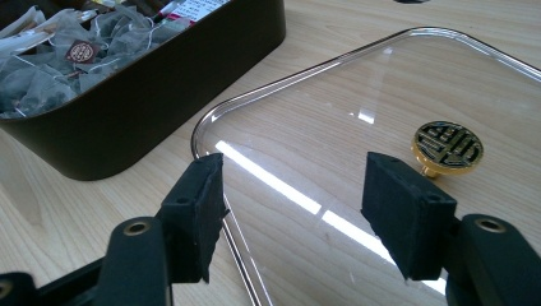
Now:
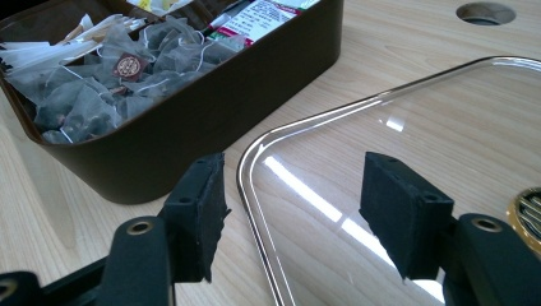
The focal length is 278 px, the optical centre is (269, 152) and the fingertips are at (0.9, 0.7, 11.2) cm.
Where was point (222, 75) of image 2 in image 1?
[169, 52]
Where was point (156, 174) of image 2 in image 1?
[114, 147]
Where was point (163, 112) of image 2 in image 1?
[116, 85]
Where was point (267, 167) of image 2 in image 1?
[219, 135]
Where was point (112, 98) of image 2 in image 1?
[67, 81]
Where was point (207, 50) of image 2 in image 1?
[155, 32]
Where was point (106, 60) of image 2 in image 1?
[59, 48]
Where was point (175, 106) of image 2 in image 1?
[127, 80]
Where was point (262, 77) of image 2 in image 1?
[208, 54]
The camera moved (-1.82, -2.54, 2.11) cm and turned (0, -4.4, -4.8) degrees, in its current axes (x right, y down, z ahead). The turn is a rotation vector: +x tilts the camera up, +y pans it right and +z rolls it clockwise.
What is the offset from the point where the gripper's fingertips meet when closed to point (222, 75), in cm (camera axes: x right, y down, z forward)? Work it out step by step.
In image 1: (169, 52)
Lens distortion: small
With the camera's turn undone = (169, 52) rotated by (0, 4.4, 4.8) degrees = (201, 47)
Parallax in y = 47 − 75 = -28 px
Pixels from centre = 47 − 152 = -105 px
Depth = (focal length × move down − pixels from centre × move ahead) ÷ parallax = (278 × (-2.54) − (-105) × 2.11) ÷ (-28) = (-706.12 − (-221.55)) ÷ (-28) = -484.57 ÷ (-28) = 17.3 cm
Right of the camera = (x − centre x) × depth ÷ focal length = (222 − 269) × 17.3 ÷ 278 = -2.9 cm
Down from the camera = (y − centre y) × depth ÷ focal length = (75 − 152) × 17.3 ÷ 278 = -4.8 cm
From the fingertips = (right, down, depth) − fingertips = (-2.9, -4.8, 17.3) − (0.9, 0.7, 11.2) = (-3.8, -5.5, 6.1) cm
Between the fingers? no
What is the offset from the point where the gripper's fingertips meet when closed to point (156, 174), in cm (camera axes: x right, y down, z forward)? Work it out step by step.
In image 1: (114, 147)
Lens distortion: small
With the camera's turn undone = (114, 147) rotated by (0, 4.4, 4.8) degrees = (142, 136)
Parallax in y = 136 − 174 = -38 px
Pixels from centre = 136 − 152 = -16 px
Depth = (focal length × move down − pixels from centre × move ahead) ÷ parallax = (278 × (-2.54) − (-16) × 2.11) ÷ (-38) = (-706.12 − (-33.76)) ÷ (-38) = -672.36 ÷ (-38) = 17.7 cm
Right of the camera = (x − centre x) × depth ÷ focal length = (156 − 269) × 17.7 ÷ 278 = -7.2 cm
Down from the camera = (y − centre y) × depth ÷ focal length = (174 − 152) × 17.7 ÷ 278 = 1.4 cm
From the fingertips = (right, down, depth) − fingertips = (-7.2, 1.4, 17.7) − (0.9, 0.7, 11.2) = (-8.1, 0.7, 6.5) cm
Between the fingers? no
